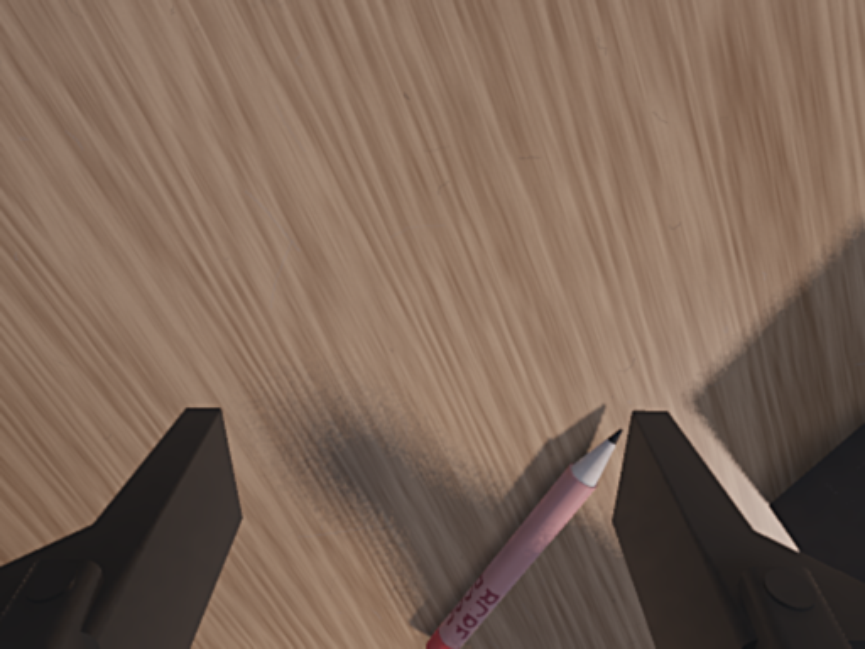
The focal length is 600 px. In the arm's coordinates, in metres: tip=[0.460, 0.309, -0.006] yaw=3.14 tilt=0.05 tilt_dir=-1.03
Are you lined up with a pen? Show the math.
Pen: pixel (524, 546)
Where the gripper would land: (439, 288)
Error right in the picture ≈ 0.029 m
Error up in the picture ≈ -0.087 m
Picture right, in the arm's axes = (cos(yaw), sin(yaw)) = (cos(3.14), sin(3.14)) = (-1.000, 0.002)
Picture up, in the arm's axes = (-sin(yaw), cos(yaw)) = (-0.002, -1.000)
Move = error right * picture right + error up * picture up = 0.029 * (-1.000, 0.002) + (-0.087) * (-0.002, -1.000) = (-0.029, 0.087) m
Target = tip + move = (0.460, 0.309) + (-0.029, 0.087) = (0.431, 0.396) m
Distance to move = sqrt((-0.029)^2 + 0.087^2) = 0.092 m
Lined up (within 0.02 m)? 0.092 >= 0.02, so no
